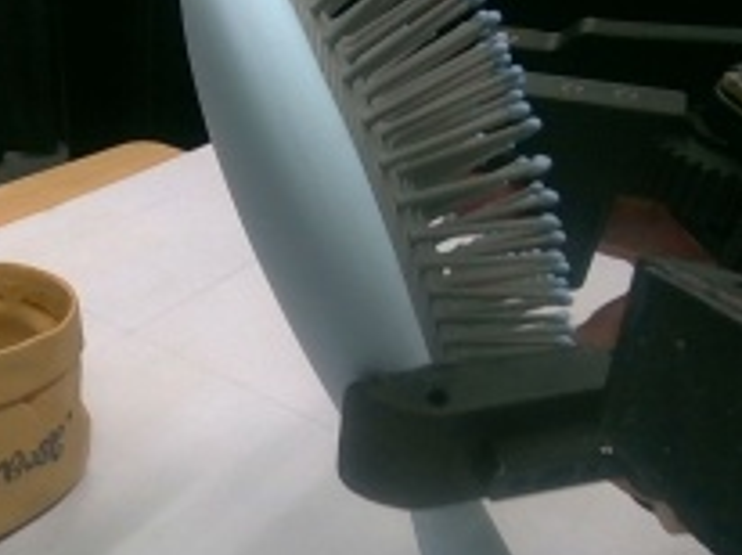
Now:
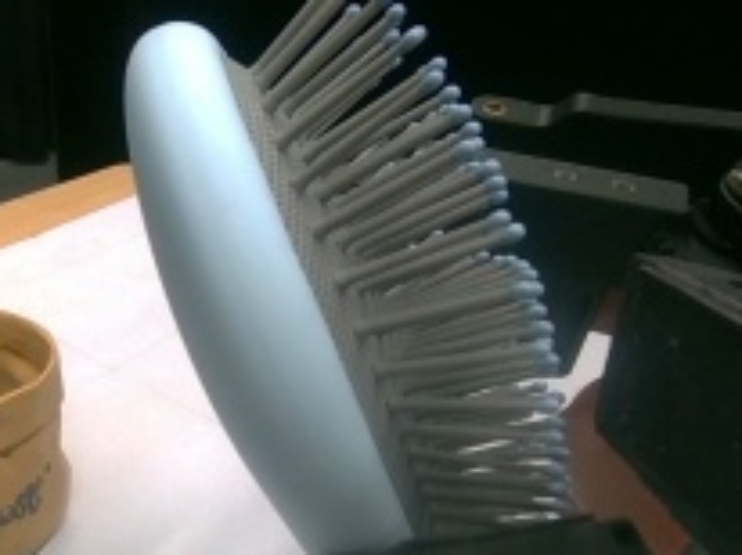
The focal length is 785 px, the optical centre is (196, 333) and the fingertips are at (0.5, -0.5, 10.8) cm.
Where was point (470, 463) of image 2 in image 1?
[484, 311]
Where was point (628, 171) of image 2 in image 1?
[630, 82]
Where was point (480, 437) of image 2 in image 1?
[495, 295]
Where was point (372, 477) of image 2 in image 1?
[402, 319]
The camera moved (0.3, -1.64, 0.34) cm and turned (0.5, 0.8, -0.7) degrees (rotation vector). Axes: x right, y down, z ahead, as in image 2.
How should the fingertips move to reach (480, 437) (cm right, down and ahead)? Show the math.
In image 1: (495, 295)
Lens distortion: small
Corrected for the turn = (495, 295) rotated by (-0.5, -0.8, 0.7) degrees = (483, 306)
Shift in y = 306 - 437 = -131 px
Pixels from centre = 306 - 333 = -27 px
Depth = (focal length * move down - pixels from centre * move ahead) / shift = (785 * (-1.64) - (-27) * 0.34) / (-131) = (-1287.4 - (-9.18)) / (-131) = -1278.22 / (-131) = 9.8 cm
Right of the camera = (x - centre x) * depth / focal length = (480 - 196) * 9.8 / 785 = 3.5 cm
Down from the camera = (y - centre y) * depth / focal length = (437 - 333) * 9.8 / 785 = 1.3 cm
Offset = (right, down, depth) - fingertips = (3.5, 1.3, 9.8) - (0.5, -0.5, 10.8) = (3.0, 1.8, -1.0) cm
Would the fingertips close on that exact spot? maybe
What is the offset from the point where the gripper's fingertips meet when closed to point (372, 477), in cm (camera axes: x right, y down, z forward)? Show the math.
In image 1: (402, 319)
Lens distortion: small
Corrected for the turn = (402, 319) rotated by (-0.5, -0.8, 0.7) degrees = (390, 328)
Shift in y = 328 - 477 = -149 px
Pixels from centre = 328 - 333 = -5 px
Depth = (focal length * move down - pixels from centre * move ahead) / shift = (785 * (-1.64) - (-5) * 0.34) / (-149) = (-1287.4 - (-1.7)) / (-149) = -1285.7 / (-149) = 8.6 cm
Right of the camera = (x - centre x) * depth / focal length = (372 - 196) * 8.6 / 785 = 1.9 cm
Down from the camera = (y - centre y) * depth / focal length = (477 - 333) * 8.6 / 785 = 1.6 cm
Offset = (right, down, depth) - fingertips = (1.9, 1.6, 8.6) - (0.5, -0.5, 10.8) = (1.4, 2.1, -2.2) cm
Would the fingertips close on that exact spot? maybe
